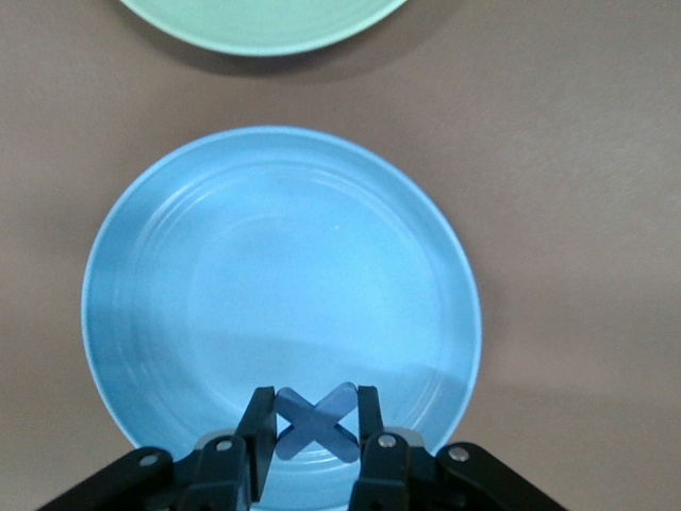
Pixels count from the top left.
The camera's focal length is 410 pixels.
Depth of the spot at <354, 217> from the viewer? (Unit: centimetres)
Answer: 22.3 centimetres.
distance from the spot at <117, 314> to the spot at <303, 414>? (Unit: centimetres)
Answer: approx 14.5 centimetres
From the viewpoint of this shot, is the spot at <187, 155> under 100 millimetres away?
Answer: No.
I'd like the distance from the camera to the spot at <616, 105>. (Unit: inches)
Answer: Roughly 8.1 inches from the viewpoint.
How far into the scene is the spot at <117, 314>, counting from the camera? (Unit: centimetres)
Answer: The camera is 23.4 centimetres from the spot at <117, 314>.
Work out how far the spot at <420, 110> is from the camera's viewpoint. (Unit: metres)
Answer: 0.214 metres, roughly.
